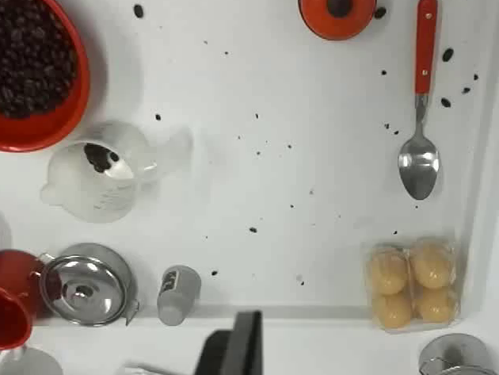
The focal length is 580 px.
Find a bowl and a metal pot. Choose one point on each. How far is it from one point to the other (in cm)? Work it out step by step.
Bowl: pixel (14, 135), depth ~ 56.0 cm
Metal pot: pixel (89, 284), depth ~ 63.9 cm
Difference in the image plane ~ 15.2 cm
Depth difference = 63.9 - 56.0 = 7.9 cm
Total distance = sqrt(difference in the image plane**2 + depth difference**2) = sqrt(15.2**2 + 7.9**2) = 17.1 cm
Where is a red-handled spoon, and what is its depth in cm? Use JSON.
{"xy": [420, 154], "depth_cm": 59.7}
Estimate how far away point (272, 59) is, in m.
0.557
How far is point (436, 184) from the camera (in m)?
0.626
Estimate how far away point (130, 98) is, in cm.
57.6
